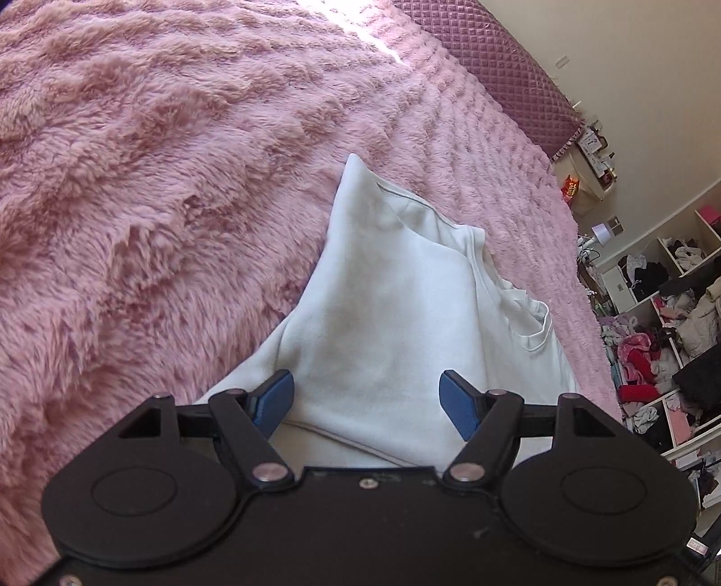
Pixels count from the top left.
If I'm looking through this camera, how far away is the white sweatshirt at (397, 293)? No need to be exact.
0.22 m
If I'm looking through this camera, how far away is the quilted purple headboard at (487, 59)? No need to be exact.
1.25 m
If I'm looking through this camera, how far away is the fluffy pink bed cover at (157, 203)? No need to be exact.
0.13 m
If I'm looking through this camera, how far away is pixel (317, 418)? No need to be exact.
0.14 m
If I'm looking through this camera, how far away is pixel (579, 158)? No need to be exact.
1.55 m
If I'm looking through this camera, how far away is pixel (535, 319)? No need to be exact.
0.37 m
